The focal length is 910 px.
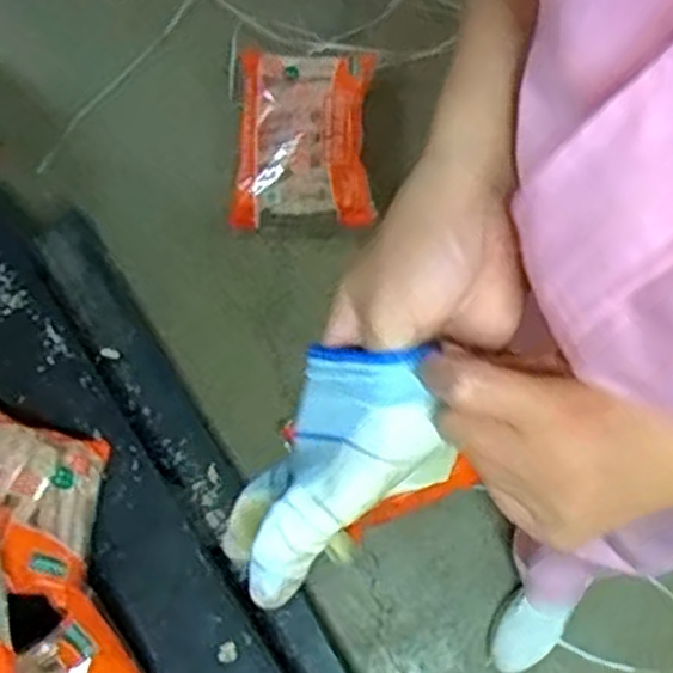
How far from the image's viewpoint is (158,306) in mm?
1427

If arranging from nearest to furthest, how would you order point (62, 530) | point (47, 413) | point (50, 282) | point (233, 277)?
point (62, 530) < point (47, 413) < point (50, 282) < point (233, 277)

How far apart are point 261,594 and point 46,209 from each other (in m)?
1.172

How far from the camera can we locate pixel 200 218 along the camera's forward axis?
151.4 centimetres

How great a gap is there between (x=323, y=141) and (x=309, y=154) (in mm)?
32

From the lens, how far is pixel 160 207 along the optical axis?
1509 mm

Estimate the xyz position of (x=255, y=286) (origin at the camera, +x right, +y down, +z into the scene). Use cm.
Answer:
(-12.8, -7.9, 147.0)

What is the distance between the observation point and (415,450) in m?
0.390

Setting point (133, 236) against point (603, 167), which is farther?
point (133, 236)

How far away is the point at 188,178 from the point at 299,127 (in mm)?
204

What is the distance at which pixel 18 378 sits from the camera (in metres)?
1.166

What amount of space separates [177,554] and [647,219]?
955mm

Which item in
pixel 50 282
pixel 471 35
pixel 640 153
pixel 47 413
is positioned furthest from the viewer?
pixel 50 282

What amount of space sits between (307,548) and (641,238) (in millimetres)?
203

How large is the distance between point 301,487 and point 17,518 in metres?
0.719

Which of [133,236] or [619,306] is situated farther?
[133,236]

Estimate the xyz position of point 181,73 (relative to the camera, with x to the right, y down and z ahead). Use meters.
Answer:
(-0.261, -0.444, 1.595)

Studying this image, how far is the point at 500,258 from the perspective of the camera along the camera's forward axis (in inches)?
15.21

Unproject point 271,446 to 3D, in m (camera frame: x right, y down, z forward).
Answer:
(-0.098, 0.169, 1.391)

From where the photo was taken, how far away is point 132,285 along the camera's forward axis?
142.7cm

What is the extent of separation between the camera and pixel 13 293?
120.4 cm

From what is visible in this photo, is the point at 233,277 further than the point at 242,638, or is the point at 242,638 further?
the point at 233,277

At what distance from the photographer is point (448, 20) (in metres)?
1.596
